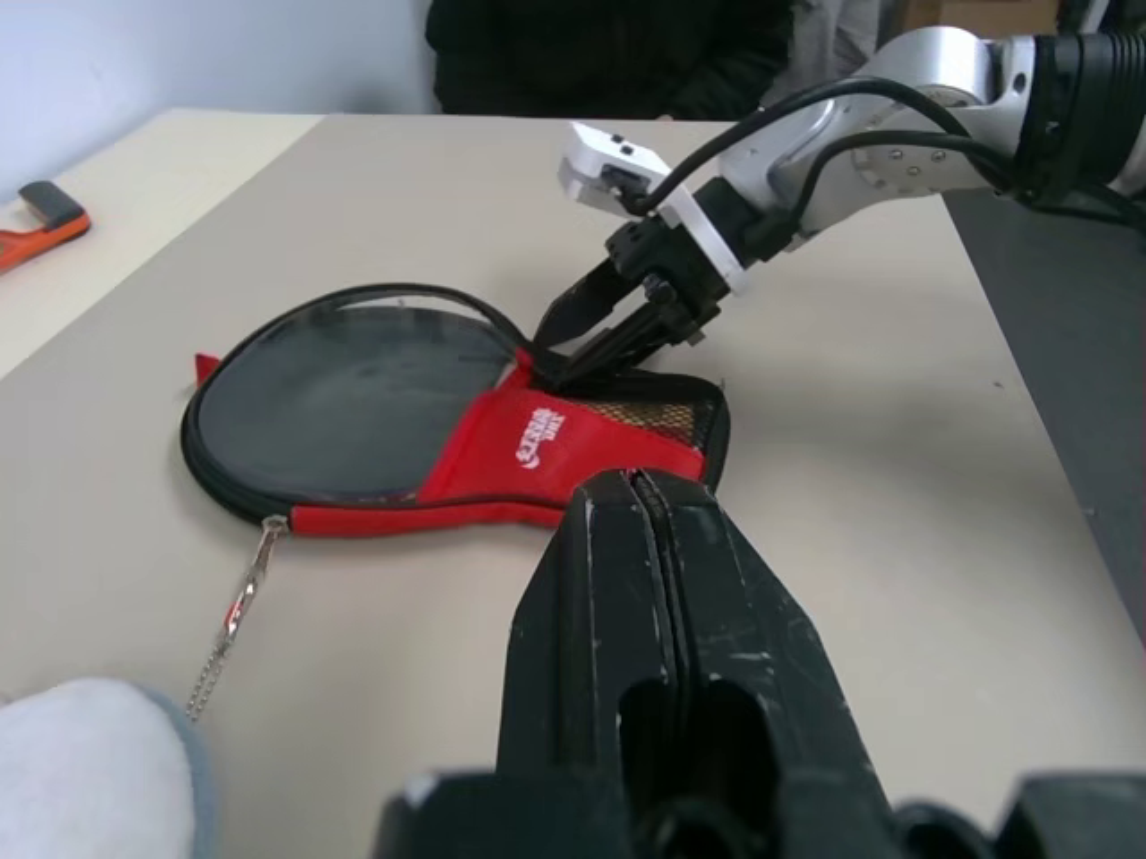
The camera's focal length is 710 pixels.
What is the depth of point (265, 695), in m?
0.259
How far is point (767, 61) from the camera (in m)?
0.926
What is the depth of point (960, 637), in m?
0.265
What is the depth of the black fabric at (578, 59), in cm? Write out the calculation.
True span ≈ 46.3 cm
Opposite edges: (437, 59), (785, 59)
Apparent span = 785 - 437 = 348 px
Distance = focal length × true span / apparent span = 710 × 46.3 / 348 = 94.5 cm
